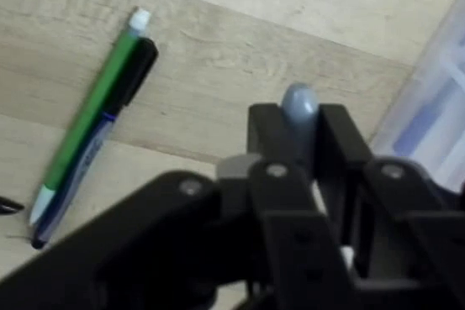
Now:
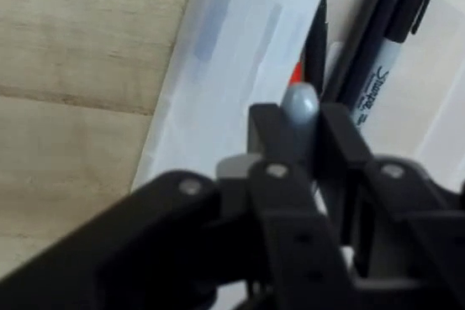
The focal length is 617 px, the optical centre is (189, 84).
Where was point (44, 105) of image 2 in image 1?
hidden
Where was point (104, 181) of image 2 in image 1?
hidden
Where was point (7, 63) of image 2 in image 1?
[230, 140]
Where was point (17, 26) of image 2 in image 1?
hidden
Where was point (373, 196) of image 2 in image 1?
on the gripper
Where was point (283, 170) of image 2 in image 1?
on the gripper
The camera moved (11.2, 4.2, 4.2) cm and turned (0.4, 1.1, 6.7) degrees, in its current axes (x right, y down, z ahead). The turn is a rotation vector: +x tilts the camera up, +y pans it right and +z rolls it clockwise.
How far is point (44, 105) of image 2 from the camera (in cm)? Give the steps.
In image 1: hidden, so can't triangulate
Depth ≈ 32.7 cm
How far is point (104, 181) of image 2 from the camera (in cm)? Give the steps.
In image 1: hidden, so can't triangulate
Depth ≈ 35.6 cm
